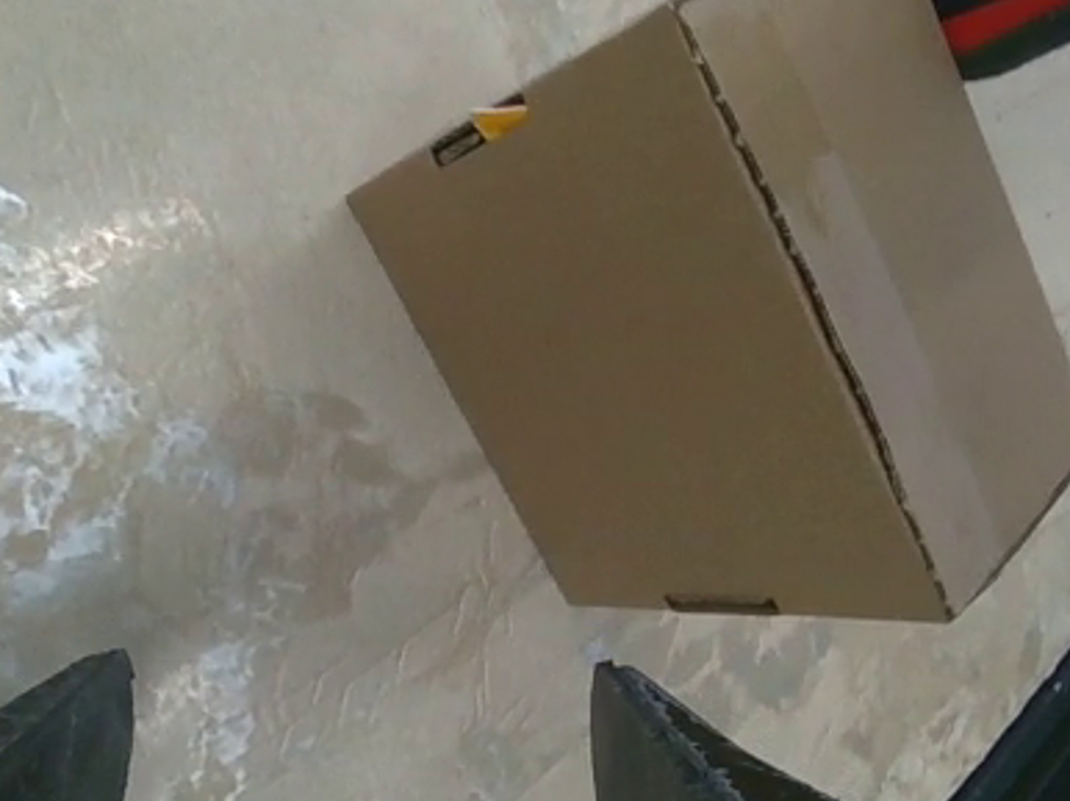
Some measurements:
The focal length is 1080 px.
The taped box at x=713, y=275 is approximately 0.115 metres in width.
